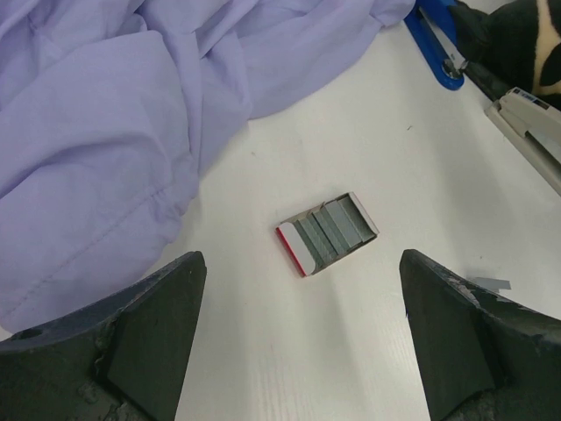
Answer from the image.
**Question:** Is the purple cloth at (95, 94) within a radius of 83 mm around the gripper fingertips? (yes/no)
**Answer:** No.

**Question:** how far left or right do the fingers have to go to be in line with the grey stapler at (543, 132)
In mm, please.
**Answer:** Estimate: 259 mm to the right.

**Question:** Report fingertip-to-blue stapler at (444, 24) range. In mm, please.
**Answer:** 372 mm away.

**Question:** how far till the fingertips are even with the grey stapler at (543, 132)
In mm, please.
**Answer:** Roughly 243 mm ahead of the tips.

